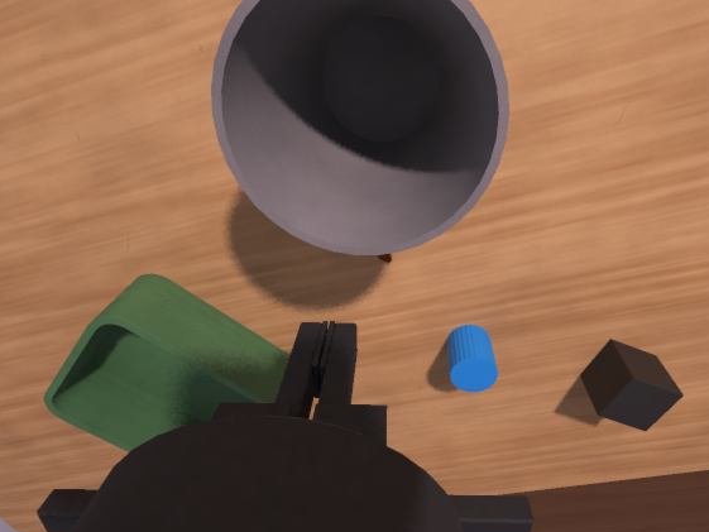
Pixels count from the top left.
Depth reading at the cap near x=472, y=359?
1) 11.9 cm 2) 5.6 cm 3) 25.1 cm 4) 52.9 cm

3) 25.1 cm

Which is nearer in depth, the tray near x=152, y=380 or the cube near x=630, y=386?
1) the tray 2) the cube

2) the cube

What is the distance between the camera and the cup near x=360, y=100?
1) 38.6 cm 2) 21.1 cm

2) 21.1 cm

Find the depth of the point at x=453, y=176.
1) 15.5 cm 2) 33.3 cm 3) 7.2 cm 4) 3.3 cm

1) 15.5 cm

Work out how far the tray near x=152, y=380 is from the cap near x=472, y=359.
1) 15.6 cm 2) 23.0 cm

2) 23.0 cm

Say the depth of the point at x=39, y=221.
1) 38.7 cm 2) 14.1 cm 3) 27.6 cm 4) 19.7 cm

3) 27.6 cm

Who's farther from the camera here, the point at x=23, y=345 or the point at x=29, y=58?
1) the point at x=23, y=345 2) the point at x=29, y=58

1) the point at x=23, y=345

